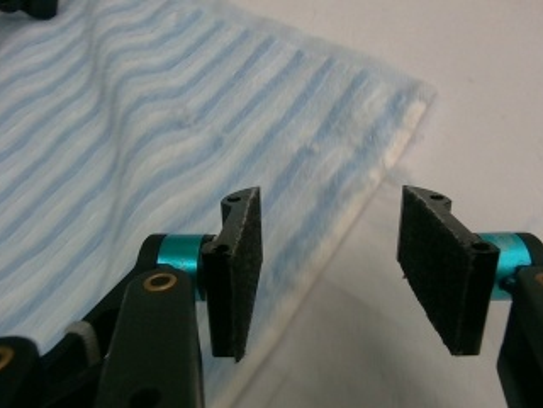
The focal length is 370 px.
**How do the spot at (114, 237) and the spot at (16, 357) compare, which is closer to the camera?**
The spot at (16, 357)

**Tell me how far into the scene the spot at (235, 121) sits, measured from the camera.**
16.6 cm

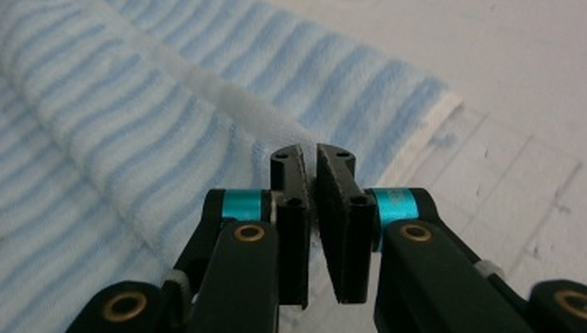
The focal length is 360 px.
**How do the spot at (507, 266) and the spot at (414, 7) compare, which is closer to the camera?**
The spot at (507, 266)

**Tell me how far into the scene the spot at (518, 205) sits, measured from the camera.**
14.5 cm

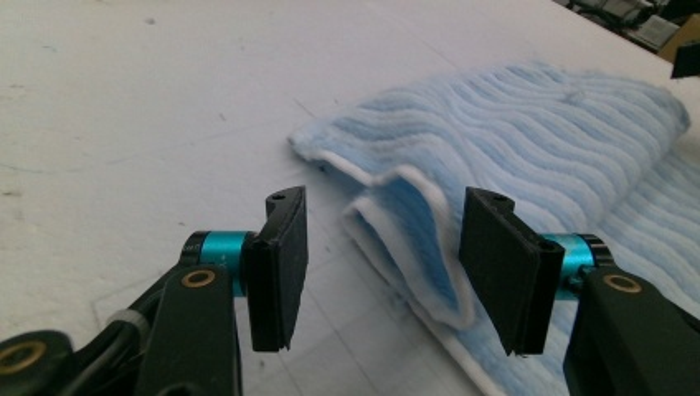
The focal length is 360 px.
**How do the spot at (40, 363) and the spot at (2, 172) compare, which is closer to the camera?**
The spot at (40, 363)

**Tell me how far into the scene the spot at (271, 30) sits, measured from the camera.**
24.9 cm

